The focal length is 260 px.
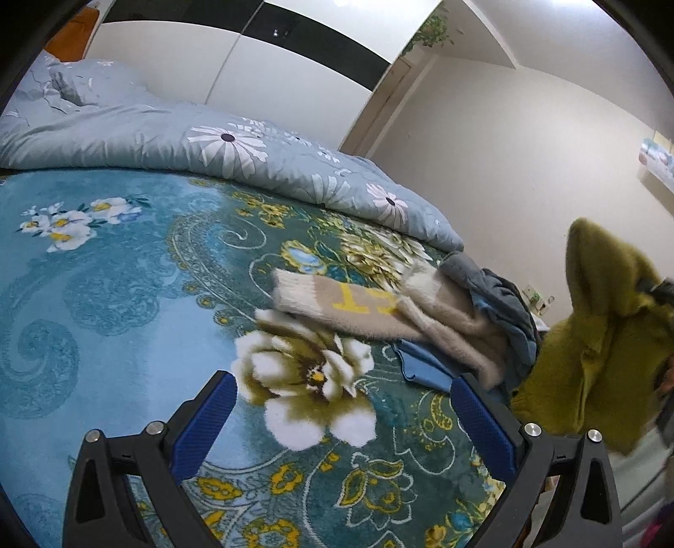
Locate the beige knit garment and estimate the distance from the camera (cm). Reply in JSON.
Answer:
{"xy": [358, 302], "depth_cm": 34.9}

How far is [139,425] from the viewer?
0.410ft

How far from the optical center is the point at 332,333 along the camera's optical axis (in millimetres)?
295

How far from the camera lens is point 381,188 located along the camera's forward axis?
71.2 centimetres

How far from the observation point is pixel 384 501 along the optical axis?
0.17 m

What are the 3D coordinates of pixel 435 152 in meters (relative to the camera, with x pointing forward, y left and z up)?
(2.325, -1.007, 1.532)

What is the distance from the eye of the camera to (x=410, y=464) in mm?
203

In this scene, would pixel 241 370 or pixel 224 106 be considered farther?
pixel 224 106

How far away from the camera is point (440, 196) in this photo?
2272 mm

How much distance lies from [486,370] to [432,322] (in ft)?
0.35

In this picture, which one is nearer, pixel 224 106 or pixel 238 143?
pixel 238 143

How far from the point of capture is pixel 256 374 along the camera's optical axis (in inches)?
8.25

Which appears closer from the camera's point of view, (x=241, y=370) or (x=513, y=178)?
(x=241, y=370)

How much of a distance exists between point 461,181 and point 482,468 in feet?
8.04

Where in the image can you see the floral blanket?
(105, 295)

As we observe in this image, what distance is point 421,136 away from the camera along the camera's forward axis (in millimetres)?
2474

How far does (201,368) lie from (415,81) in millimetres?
3915

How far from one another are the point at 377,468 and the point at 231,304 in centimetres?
21.6

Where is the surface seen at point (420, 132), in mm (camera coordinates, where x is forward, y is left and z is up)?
(2481, -930, 1919)
